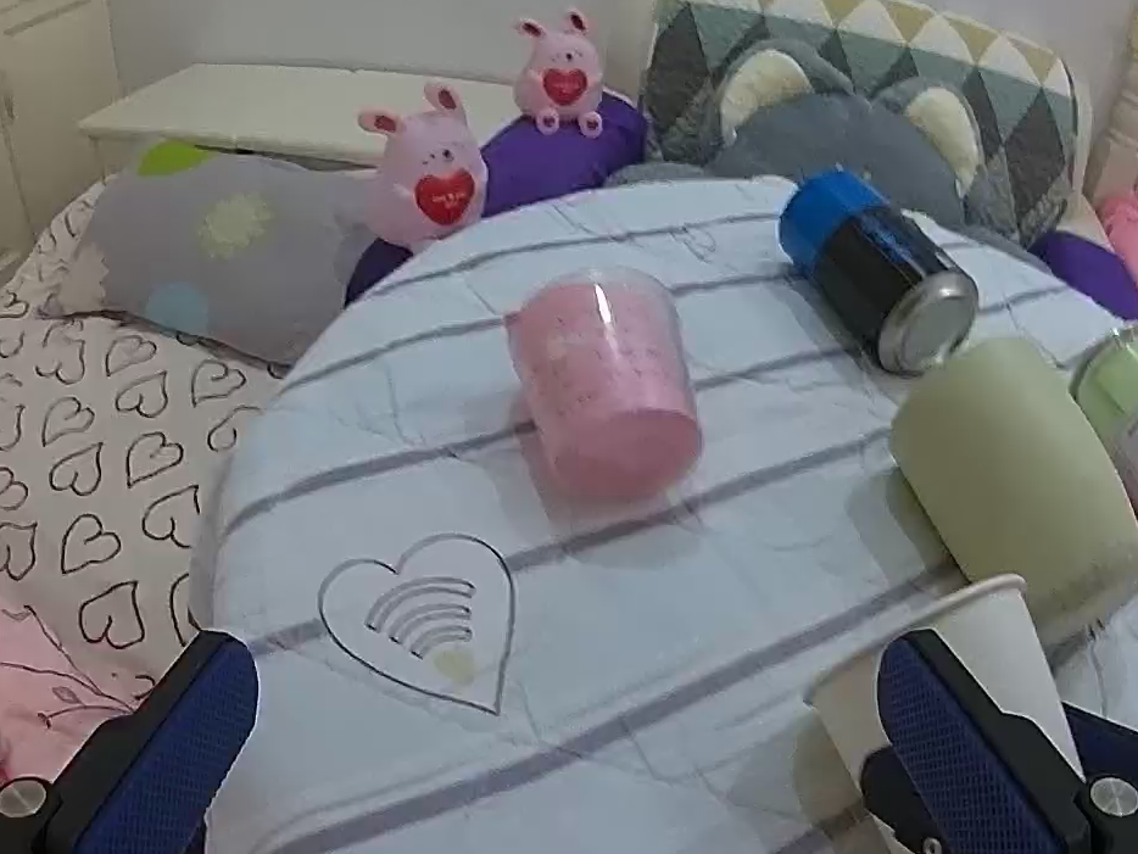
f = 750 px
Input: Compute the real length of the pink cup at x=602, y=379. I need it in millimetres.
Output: It's 85 millimetres long.
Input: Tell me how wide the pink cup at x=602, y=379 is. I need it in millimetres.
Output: About 59 millimetres across.
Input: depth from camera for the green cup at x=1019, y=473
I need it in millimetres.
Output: Roughly 225 millimetres.
